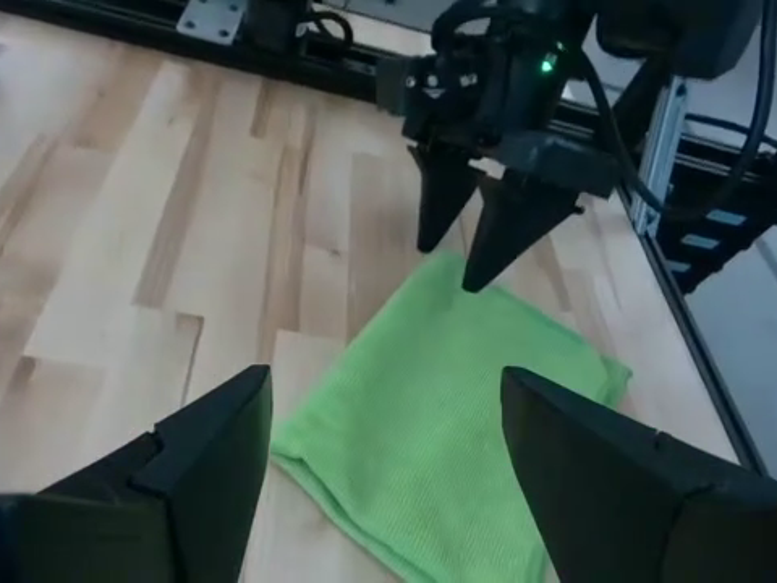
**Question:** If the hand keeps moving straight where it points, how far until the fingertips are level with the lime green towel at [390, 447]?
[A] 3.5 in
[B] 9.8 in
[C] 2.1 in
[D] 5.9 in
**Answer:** [D]

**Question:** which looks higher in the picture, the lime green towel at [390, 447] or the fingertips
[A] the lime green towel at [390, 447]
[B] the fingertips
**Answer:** [B]

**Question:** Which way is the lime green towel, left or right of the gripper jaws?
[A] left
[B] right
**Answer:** [B]

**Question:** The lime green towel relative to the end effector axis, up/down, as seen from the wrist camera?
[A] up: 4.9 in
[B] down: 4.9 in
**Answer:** [B]

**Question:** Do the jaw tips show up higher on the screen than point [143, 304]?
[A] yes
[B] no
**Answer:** [B]

